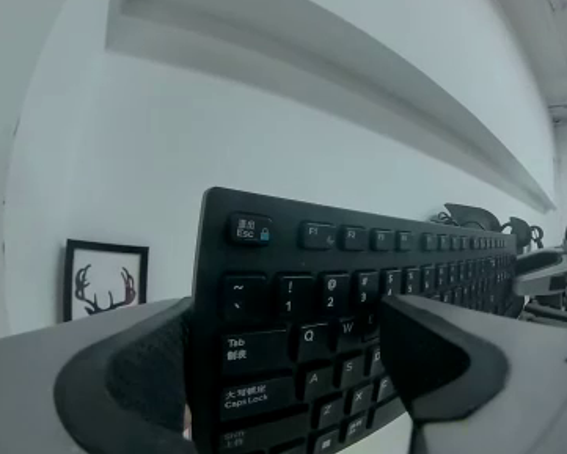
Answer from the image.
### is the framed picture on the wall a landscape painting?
No, it shows an antlered deer head.

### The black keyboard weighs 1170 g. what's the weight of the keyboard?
The keyboard weighs 1170 g.

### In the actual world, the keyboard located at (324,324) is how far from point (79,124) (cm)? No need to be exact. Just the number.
50

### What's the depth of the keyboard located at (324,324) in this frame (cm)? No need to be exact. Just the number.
11

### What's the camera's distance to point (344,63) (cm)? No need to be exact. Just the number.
53

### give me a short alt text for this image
A wrist-camera view of a black computer keyboard between two gripper fingers, with a white wall behind it.

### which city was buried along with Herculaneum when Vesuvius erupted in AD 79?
Pompeii was buried in that eruption.

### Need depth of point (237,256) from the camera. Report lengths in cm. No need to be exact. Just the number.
9

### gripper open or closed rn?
It's at least partly open, with a clear gap between the two fingers.

